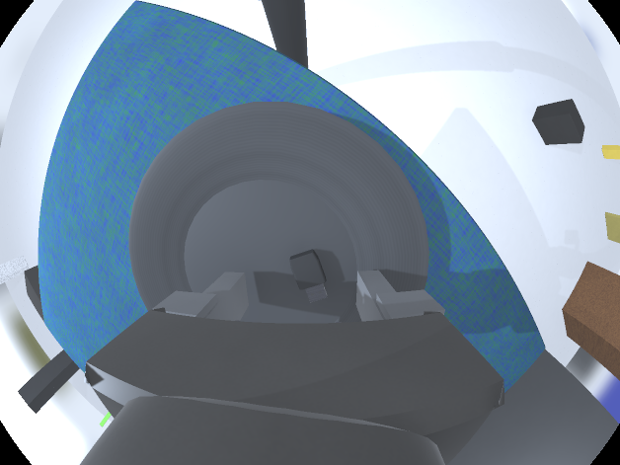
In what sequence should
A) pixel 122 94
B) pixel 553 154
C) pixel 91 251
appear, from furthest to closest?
pixel 553 154 > pixel 91 251 > pixel 122 94

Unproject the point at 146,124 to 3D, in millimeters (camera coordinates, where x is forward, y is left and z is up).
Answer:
(132, 130, 86)

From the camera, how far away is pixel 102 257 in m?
0.158

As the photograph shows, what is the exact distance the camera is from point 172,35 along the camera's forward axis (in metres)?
0.113

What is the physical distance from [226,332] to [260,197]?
9.7 cm

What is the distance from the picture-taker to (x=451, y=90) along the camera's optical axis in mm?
783

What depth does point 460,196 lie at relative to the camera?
0.897 m

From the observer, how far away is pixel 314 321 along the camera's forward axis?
159 mm

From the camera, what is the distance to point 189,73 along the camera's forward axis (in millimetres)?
124

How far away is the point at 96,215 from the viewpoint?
14.9cm

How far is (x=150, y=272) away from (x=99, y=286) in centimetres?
11.3

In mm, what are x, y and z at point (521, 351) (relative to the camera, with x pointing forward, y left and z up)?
(180, -292, -164)

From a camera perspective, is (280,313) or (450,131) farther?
(450,131)

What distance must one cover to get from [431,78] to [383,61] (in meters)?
0.246

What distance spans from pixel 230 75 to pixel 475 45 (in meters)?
1.468

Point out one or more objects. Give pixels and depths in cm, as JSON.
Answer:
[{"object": "plug", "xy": [309, 274], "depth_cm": 14.1}, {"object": "plate", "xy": [275, 211], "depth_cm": 14.2}]

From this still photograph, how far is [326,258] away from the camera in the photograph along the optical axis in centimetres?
14.8

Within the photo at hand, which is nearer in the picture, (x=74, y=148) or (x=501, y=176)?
(x=74, y=148)
